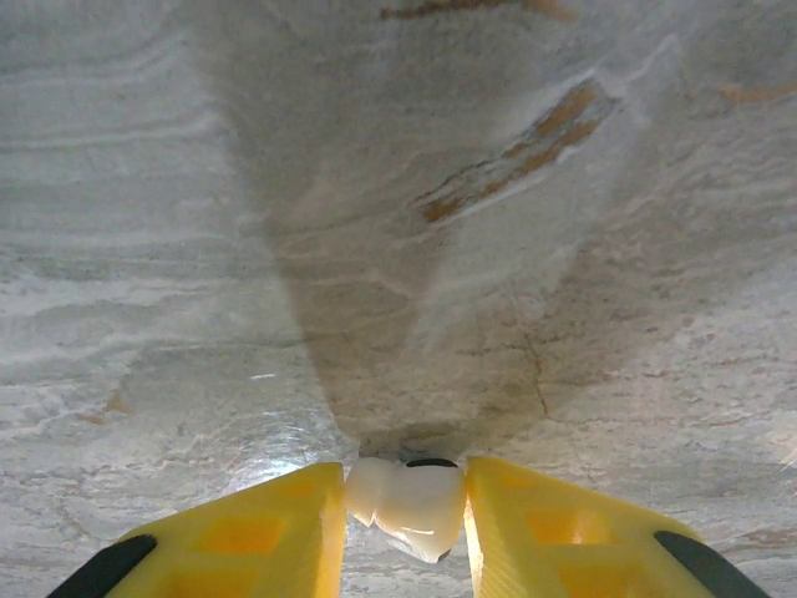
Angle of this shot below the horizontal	50°
